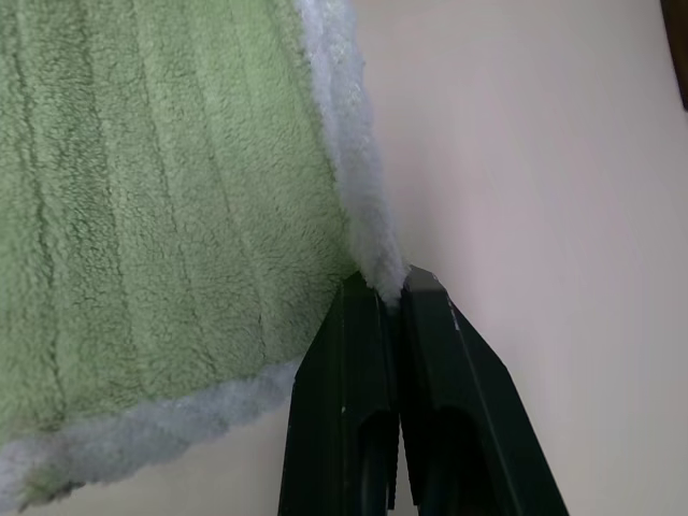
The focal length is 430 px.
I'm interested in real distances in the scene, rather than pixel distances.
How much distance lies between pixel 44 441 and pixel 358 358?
0.056m

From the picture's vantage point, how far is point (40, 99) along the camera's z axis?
84mm

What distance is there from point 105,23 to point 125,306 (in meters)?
0.063

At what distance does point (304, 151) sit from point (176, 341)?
0.050 metres

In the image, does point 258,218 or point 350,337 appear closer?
point 350,337

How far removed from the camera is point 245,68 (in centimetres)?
10.0

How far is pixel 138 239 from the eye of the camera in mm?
86

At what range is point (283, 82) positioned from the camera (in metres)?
0.099

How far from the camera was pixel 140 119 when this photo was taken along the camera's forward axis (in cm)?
9.2

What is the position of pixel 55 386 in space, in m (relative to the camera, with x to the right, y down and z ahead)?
(-0.050, 0.023, 0.074)

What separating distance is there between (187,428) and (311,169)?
6.0 cm

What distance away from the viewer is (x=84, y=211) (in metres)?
0.083

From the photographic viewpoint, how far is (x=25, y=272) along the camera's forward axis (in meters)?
0.076

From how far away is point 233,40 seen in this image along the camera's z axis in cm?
10.1

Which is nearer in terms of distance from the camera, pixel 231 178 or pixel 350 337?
pixel 350 337

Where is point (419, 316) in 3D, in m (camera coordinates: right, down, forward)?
(0.013, 0.010, 0.070)

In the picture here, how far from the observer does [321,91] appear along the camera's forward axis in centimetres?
9.9

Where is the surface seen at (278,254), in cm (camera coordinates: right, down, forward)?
(-1.3, -0.1, 9.3)

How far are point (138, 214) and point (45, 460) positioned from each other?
0.047 metres

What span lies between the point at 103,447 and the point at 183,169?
56 mm
